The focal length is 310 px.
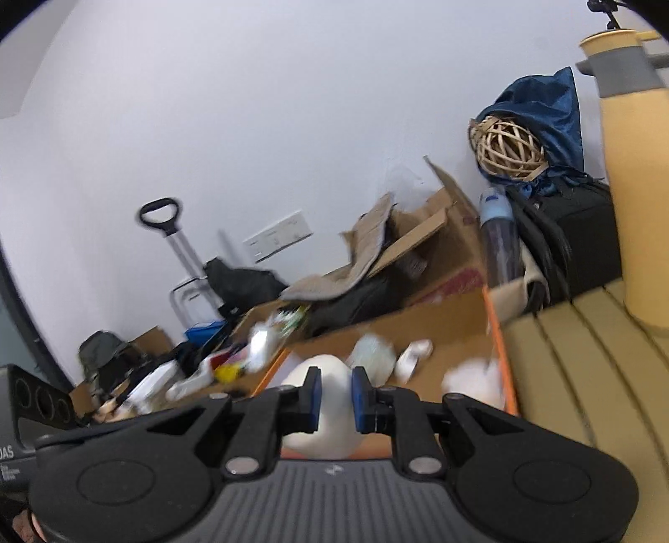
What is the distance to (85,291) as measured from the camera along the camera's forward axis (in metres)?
1.424

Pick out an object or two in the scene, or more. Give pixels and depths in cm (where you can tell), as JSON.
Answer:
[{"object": "tall yellow jug", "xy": [636, 167]}, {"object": "slatted wooden table", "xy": [586, 397], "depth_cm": 21.6}]

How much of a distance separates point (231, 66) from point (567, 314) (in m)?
1.131

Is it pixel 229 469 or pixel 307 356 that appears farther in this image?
pixel 307 356

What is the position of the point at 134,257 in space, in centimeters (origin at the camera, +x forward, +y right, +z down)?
(122.5, -94.9, -20.9)

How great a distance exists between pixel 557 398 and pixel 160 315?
5.055ft

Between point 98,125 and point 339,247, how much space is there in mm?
1291

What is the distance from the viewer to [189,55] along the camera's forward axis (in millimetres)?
765

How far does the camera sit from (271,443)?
6.5cm

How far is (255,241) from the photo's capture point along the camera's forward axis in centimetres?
106.8

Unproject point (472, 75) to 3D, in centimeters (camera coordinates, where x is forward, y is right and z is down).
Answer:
(64.8, 38.7, -64.7)

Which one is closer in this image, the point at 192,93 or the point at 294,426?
the point at 294,426

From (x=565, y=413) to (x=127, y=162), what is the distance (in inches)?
60.42

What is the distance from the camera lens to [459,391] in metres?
0.265

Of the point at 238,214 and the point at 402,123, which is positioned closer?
the point at 402,123

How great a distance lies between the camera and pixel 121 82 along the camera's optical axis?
0.835m

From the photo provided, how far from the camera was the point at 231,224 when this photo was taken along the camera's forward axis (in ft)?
3.467

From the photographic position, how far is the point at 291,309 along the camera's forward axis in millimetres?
744
